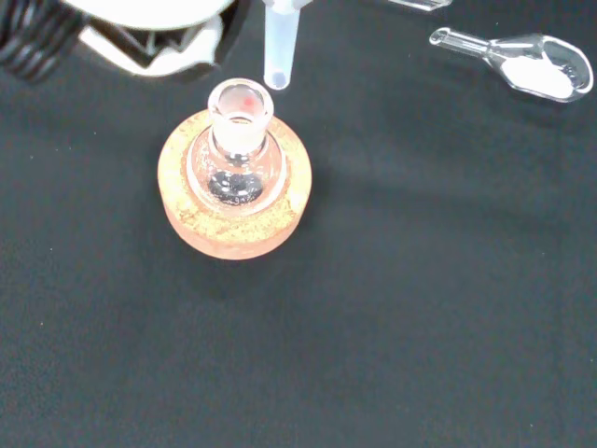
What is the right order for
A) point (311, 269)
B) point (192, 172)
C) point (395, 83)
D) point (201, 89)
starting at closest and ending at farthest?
point (192, 172), point (311, 269), point (201, 89), point (395, 83)

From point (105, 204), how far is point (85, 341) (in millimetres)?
72

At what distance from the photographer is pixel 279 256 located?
1.014ft

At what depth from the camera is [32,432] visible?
26.3 cm

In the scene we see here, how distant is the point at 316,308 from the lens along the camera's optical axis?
0.303 m

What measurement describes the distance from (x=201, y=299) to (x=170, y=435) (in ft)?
0.218

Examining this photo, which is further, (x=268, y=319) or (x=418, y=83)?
(x=418, y=83)

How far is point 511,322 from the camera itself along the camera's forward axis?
317mm

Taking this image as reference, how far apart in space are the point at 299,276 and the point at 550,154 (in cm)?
17.9

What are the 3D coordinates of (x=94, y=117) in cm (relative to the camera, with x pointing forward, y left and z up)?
(31.9, 11.5, 6.0)

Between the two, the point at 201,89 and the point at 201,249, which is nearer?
the point at 201,249

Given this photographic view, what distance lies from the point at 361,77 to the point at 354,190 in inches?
3.05

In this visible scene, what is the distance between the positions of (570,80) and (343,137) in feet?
0.509

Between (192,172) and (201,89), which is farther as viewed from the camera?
(201,89)

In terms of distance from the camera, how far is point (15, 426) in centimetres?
26.3

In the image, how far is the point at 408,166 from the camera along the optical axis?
0.339 meters

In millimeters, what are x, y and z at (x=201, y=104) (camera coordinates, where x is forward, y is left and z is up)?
(332, 58, 70)

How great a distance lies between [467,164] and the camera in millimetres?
346

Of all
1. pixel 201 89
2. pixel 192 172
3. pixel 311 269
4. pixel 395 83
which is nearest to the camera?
pixel 192 172

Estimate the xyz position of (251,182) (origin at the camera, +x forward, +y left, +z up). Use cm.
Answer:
(27.6, 2.4, 2.1)

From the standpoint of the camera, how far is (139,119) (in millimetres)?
323

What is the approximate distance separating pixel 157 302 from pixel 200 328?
0.083 ft

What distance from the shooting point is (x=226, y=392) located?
0.282 meters
